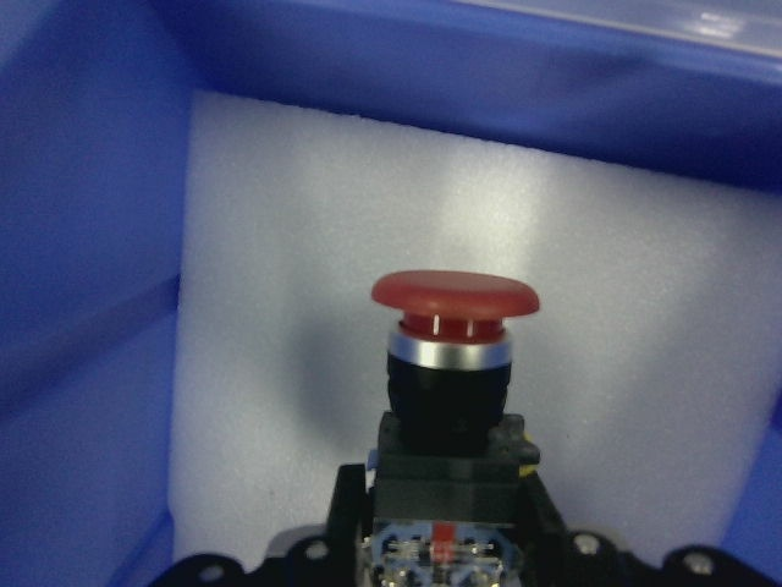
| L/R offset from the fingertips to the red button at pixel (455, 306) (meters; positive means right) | +0.002 |
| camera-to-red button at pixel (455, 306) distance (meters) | 0.129 |
